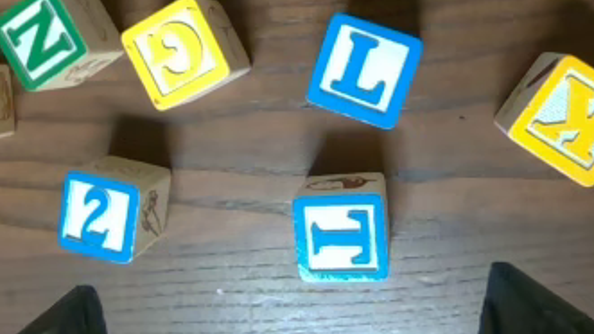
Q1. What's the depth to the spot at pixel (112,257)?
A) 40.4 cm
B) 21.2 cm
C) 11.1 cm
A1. B

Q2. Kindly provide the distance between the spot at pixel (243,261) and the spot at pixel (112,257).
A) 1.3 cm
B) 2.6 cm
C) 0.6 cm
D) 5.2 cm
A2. D

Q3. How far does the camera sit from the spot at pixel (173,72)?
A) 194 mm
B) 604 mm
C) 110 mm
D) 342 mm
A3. A

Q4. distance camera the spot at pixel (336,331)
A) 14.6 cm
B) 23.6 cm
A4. B

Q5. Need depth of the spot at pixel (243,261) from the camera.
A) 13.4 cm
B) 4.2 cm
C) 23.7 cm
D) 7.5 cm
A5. C

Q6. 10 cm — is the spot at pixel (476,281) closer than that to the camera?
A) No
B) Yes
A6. A

